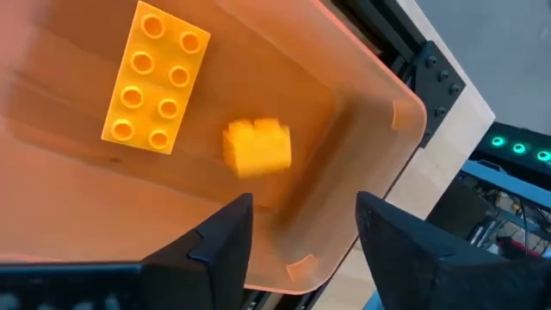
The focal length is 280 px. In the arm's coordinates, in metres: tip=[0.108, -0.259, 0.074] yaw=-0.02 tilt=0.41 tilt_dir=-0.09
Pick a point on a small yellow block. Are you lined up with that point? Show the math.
Small yellow block: at (256, 148)
Where the gripper would land: (261, 155)
Gap right in the image ≈ -0.001 m
Gap up in the image ≈ 0.003 m
Image right, in the arm's axes = (cos(yaw), sin(yaw)) = (cos(-0.02), sin(-0.02)) = (1.000, -0.020)
Image up, in the arm's axes = (-sin(yaw), cos(yaw)) = (0.020, 1.000)
Move = gap right * image right + gap up * image up = -0.001 * (1.000, -0.020) + 0.003 * (0.020, 1.000) = (-0.001, 0.003) m
Target = tip + move = (0.108, -0.259) + (-0.001, 0.003) = (0.107, -0.256) m
Length of the move = sqrt((-0.001)^2 + 0.003^2) = 0.003 m
Lined up (within 0.02 m)? 0.003 < 0.02, so yes
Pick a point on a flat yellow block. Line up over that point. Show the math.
Flat yellow block: at (155, 89)
Where the gripper would land: (261, 155)
Gap right in the image ≈ -0.049 m
Gap up in the image ≈ 0.038 m
Image right, in the arm's axes = (cos(yaw), sin(yaw)) = (cos(-0.02), sin(-0.02)) = (1.000, -0.020)
Image up, in the arm's axes = (-sin(yaw), cos(yaw)) = (0.020, 1.000)
Move = gap right * image right + gap up * image up = -0.049 * (1.000, -0.020) + 0.038 * (0.020, 1.000) = (-0.048, 0.039) m
Target = tip + move = (0.108, -0.259) + (-0.048, 0.039) = (0.060, -0.220) m
Length of the move = sqrt((-0.048)^2 + 0.039^2) = 0.062 m
Lined up before moving (within 0.02 m)? 0.062 >= 0.02, so no
